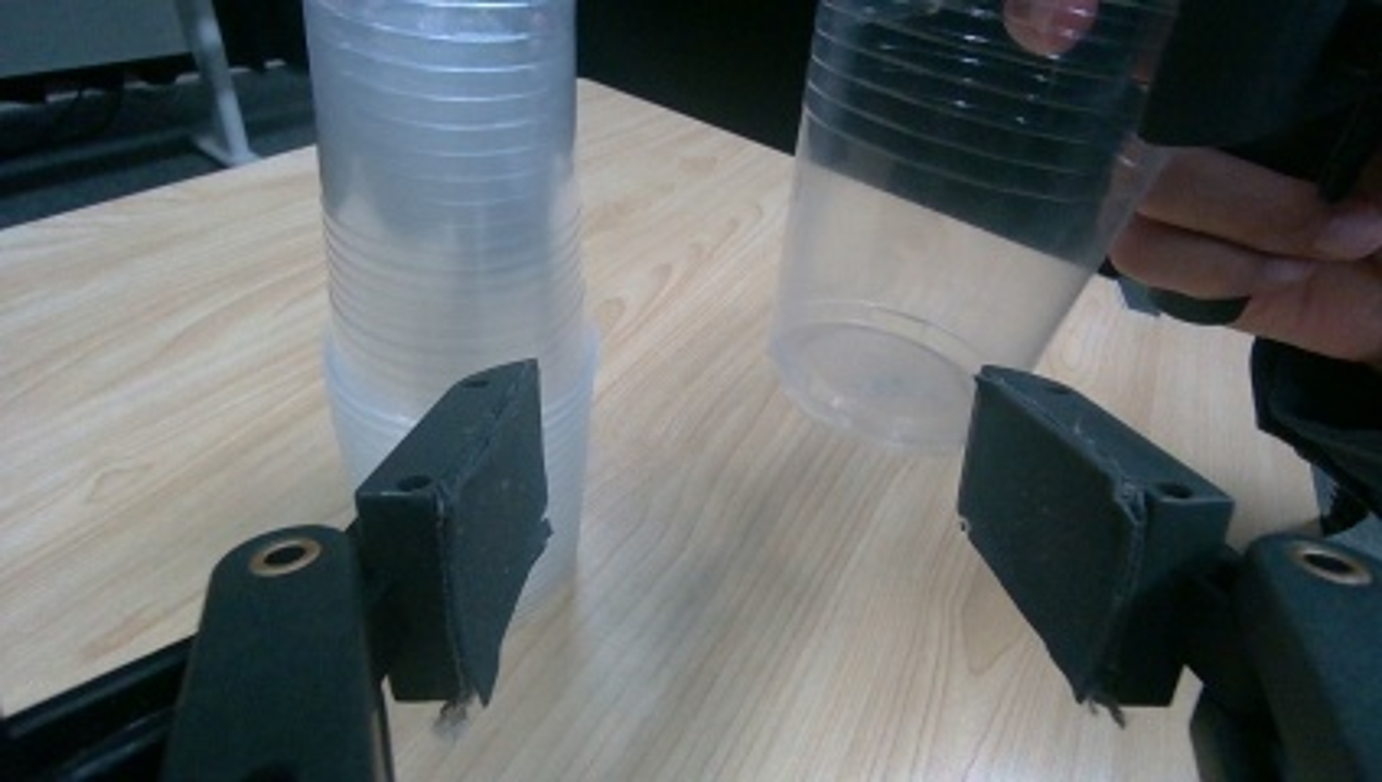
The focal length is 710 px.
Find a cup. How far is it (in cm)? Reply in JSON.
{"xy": [976, 167], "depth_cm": 10.3}
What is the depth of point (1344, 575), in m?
0.061
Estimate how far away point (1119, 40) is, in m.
0.086
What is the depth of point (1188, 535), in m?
0.067
